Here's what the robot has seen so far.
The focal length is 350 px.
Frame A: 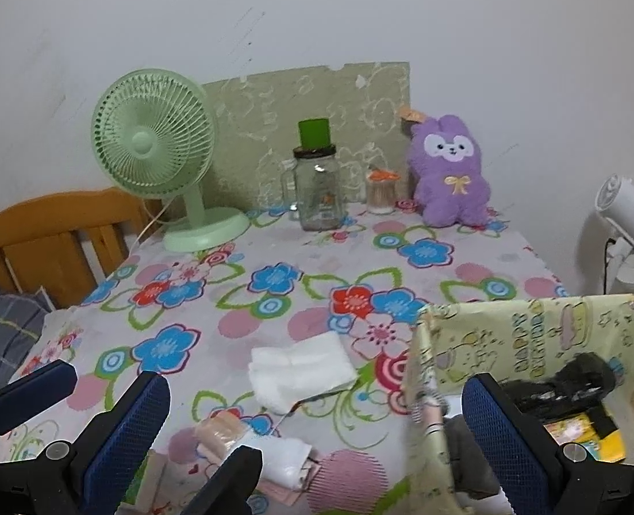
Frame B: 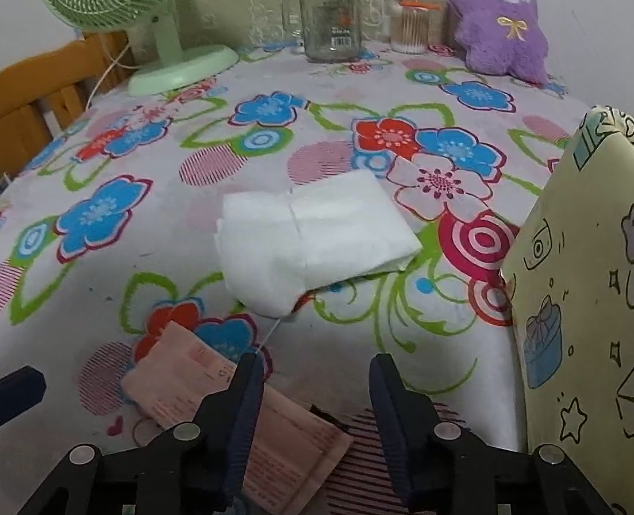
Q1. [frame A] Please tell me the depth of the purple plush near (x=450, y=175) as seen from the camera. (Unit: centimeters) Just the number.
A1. 55.1

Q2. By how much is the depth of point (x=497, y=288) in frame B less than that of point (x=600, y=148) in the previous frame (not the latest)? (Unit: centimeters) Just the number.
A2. 43.5

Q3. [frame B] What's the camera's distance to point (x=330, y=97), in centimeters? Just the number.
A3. 31.7

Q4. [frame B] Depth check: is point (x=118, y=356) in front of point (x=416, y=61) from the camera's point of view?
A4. yes

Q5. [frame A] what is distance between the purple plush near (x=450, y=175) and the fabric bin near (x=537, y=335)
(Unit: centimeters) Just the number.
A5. 38.8

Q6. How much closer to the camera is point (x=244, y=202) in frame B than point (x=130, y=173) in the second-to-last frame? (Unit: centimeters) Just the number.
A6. 31.5

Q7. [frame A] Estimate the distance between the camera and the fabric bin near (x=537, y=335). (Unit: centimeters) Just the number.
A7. 22.1

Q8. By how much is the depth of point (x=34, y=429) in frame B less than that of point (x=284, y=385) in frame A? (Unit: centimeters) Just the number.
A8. 15.6

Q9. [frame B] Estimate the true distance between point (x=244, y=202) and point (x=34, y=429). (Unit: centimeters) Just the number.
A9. 16.2

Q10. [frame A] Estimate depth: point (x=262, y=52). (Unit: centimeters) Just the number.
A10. 59.7

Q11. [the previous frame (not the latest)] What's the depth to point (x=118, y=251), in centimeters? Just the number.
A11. 79.0

